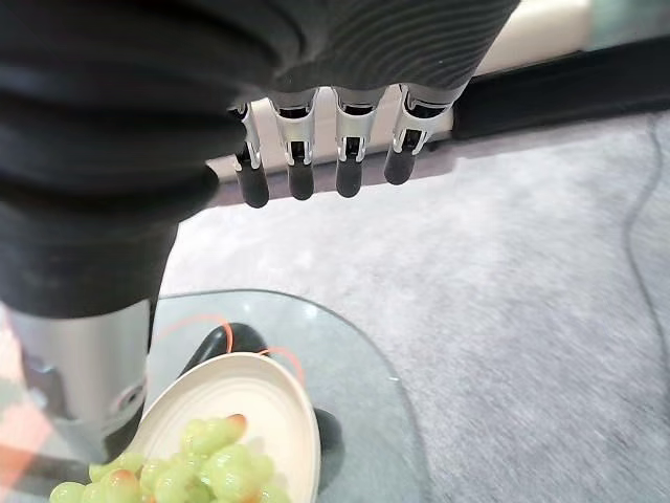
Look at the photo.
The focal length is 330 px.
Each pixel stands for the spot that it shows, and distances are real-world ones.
Operator: how far away is the spot at (613, 355) from the spot at (276, 462)
Robot: ~0.633 m
Operator: Give me the depth of the spot at (276, 462).
Robot: ~0.249 m
Operator: Estimate the true distance between the spot at (410, 210) and the spot at (463, 155).
Robot: ~0.287 m
Operator: What's the z-distance of the spot at (459, 365) from the camera?
Robot: ~0.651 m
Operator: Estimate how far from the lens the spot at (613, 355) is.
Robot: ~0.577 m
Operator: Which sits closer to the camera, the spot at (472, 180) or the spot at (308, 189), in this frame?
Robot: The spot at (308, 189)
Operator: Are the camera and the spot at (463, 155) separated by more than 3 m?
Robot: No
Operator: Please report the distance between the lens and the spot at (410, 210).
Robot: ~1.008 m
